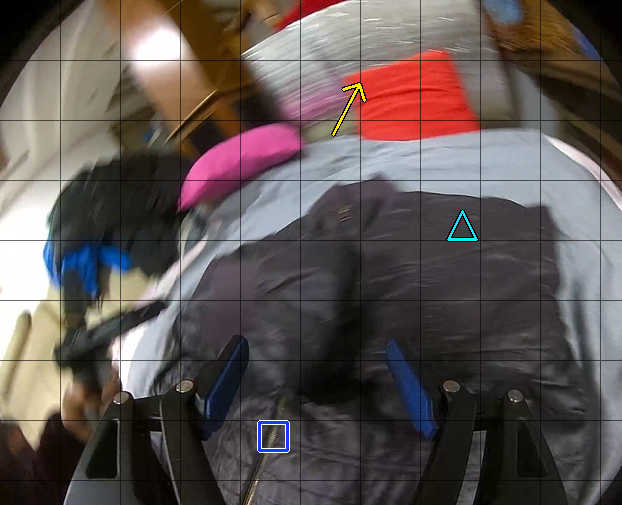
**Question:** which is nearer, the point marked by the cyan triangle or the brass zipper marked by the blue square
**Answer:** brass zipper marked by the blue square

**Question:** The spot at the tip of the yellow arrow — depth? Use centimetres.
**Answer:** 67.0

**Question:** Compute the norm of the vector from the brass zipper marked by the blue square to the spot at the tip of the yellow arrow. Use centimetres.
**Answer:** 100.1

